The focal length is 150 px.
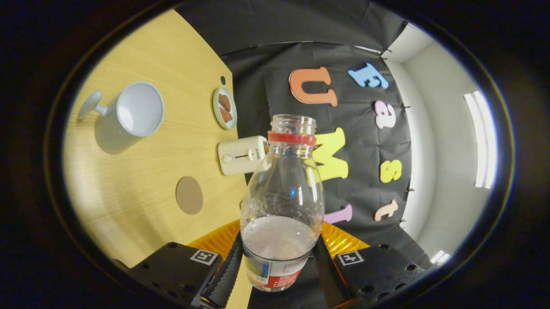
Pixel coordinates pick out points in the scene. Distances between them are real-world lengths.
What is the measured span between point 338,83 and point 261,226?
1076mm

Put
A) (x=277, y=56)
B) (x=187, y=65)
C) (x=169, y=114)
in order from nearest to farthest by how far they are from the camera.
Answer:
(x=169, y=114), (x=187, y=65), (x=277, y=56)

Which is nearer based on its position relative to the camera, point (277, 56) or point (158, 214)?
point (158, 214)

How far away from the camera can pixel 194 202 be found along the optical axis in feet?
1.08

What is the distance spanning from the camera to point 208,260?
2.25 inches

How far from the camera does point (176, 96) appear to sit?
0.32 metres

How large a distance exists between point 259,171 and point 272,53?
106.6 cm

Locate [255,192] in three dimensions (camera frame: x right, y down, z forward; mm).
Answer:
(-13, 29, 96)

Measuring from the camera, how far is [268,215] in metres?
0.09

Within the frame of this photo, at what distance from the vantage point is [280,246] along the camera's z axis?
0.08 metres

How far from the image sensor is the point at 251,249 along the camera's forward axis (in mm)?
87

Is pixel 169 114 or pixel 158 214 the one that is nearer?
pixel 158 214

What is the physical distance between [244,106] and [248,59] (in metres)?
0.42

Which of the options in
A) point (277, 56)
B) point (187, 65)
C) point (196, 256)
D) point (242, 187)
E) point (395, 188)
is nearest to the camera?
point (196, 256)

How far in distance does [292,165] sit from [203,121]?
0.47 meters

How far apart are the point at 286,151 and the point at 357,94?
1.07 m

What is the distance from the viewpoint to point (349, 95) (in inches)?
33.47

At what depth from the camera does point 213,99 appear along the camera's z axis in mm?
539

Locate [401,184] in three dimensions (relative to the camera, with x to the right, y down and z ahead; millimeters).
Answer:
(1128, 286, 931)

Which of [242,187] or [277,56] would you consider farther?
[277,56]

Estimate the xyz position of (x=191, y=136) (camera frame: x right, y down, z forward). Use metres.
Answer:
(-0.249, -0.065, 0.388)

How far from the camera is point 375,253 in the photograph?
54mm

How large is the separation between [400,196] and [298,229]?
145.8 centimetres
